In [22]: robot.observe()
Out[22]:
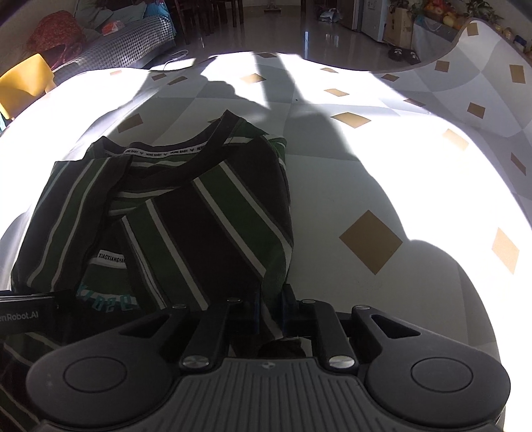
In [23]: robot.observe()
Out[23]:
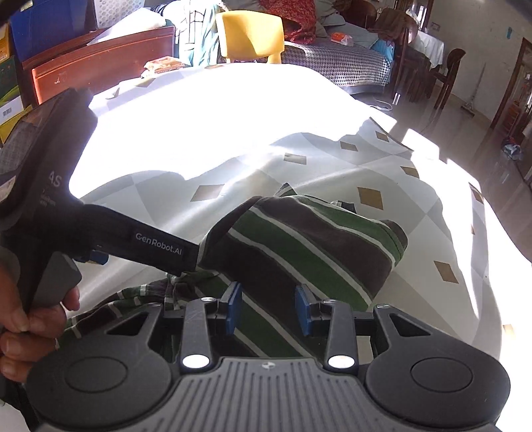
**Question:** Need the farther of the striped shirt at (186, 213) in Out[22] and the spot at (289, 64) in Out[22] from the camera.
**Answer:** It would be the spot at (289, 64) in Out[22].

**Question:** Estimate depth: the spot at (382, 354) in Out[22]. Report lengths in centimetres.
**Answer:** Depth: 5.6cm.

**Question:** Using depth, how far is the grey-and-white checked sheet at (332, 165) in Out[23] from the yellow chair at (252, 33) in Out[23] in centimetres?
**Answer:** Around 57.2cm, point to point.

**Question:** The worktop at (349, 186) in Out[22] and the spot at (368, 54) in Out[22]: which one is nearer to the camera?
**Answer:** The worktop at (349, 186) in Out[22], it seems.

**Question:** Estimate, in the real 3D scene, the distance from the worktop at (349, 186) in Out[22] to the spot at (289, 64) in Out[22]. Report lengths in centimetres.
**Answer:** About 48.0cm apart.

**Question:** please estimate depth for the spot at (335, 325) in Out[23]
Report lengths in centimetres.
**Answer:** Estimated at 7.4cm.

